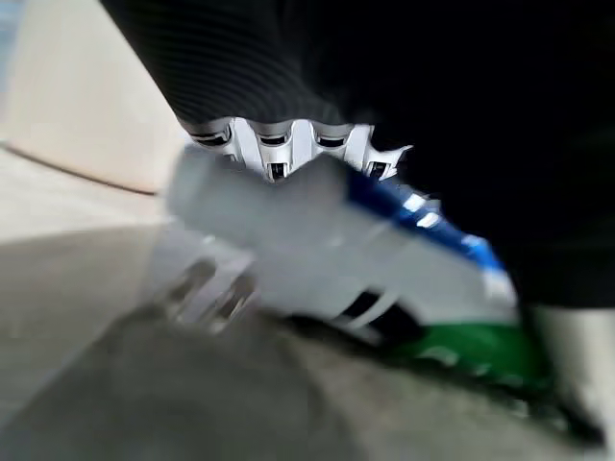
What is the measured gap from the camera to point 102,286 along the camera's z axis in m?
0.090

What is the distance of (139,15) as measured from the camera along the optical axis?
0.161ft

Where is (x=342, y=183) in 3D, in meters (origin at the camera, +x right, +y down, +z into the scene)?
(0.008, -0.017, 0.080)

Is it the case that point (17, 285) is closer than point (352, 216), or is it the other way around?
point (352, 216)

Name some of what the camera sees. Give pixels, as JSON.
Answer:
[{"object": "tube", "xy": [423, 216]}]

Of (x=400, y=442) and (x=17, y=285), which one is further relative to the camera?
(x=17, y=285)

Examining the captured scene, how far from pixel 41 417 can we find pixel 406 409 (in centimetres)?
8.7

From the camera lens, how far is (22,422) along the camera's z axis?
7.1cm

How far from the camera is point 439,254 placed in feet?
0.242

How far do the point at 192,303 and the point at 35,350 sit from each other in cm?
4.8

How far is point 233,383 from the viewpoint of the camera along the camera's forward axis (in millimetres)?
70

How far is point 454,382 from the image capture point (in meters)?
0.074

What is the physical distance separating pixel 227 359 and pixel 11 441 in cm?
4.9

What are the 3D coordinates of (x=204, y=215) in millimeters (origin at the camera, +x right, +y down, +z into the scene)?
(-28, -8, 78)

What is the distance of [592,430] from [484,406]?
0.023 meters

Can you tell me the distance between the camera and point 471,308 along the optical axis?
74 mm

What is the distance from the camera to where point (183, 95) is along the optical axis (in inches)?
2.47

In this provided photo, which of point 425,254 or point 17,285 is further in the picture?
point 17,285
